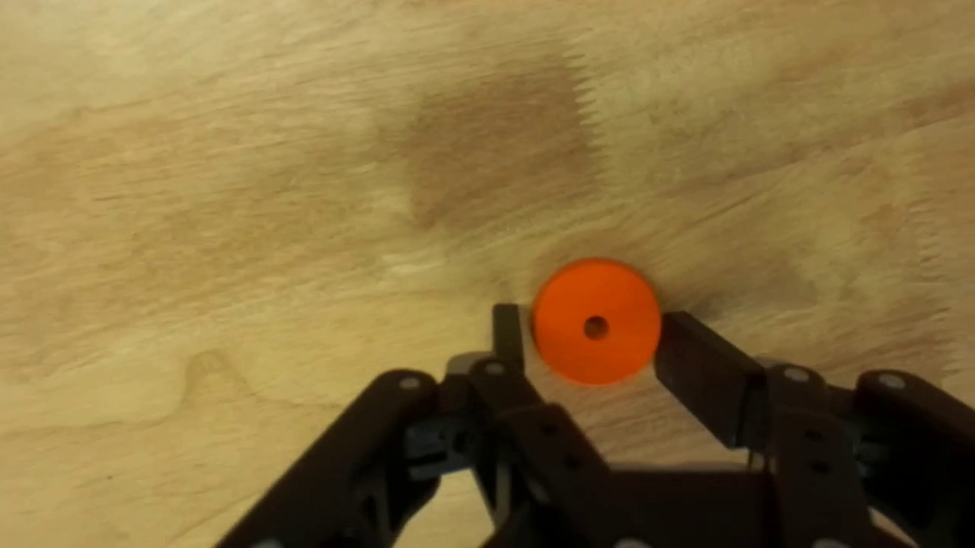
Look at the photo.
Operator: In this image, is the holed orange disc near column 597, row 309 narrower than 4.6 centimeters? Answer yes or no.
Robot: Yes.
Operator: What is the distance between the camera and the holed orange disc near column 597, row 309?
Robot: 158 millimeters.
